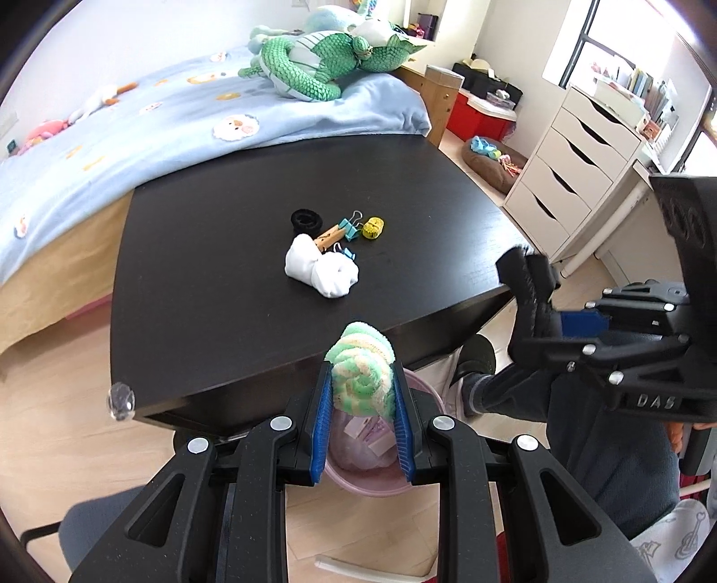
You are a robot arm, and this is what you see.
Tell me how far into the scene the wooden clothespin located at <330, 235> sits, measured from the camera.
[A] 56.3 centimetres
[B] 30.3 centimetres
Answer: B
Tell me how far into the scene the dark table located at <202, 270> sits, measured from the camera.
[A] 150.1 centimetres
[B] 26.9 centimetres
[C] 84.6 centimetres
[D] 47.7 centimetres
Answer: B
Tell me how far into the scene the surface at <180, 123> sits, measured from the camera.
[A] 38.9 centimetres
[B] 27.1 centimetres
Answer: A
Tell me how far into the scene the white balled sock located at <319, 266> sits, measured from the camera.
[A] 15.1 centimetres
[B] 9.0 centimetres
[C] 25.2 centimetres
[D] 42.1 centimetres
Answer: C
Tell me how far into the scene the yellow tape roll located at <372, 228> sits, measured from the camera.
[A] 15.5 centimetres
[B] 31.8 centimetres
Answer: B
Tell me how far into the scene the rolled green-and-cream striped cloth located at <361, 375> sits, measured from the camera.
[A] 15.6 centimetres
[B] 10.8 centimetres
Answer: B
